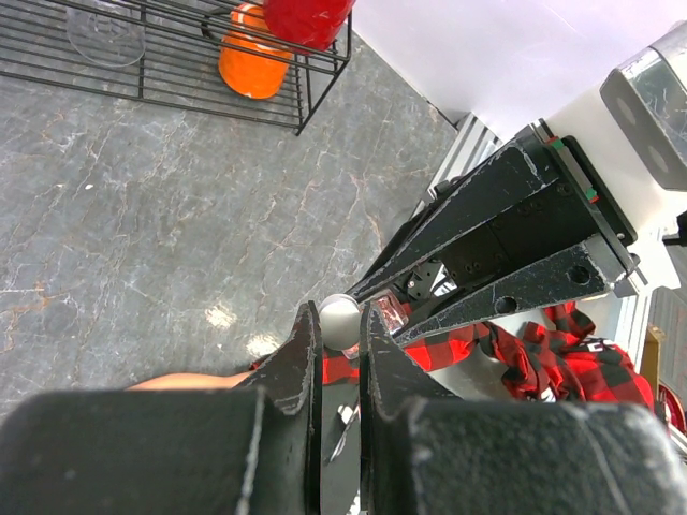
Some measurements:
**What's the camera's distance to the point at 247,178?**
0.565 m

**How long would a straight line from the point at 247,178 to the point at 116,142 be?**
0.160 m

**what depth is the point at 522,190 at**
0.162 m

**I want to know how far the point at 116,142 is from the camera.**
0.499 m

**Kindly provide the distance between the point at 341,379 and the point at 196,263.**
0.227 m

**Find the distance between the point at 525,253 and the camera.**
0.193 m

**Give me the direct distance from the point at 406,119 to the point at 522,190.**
0.609 m

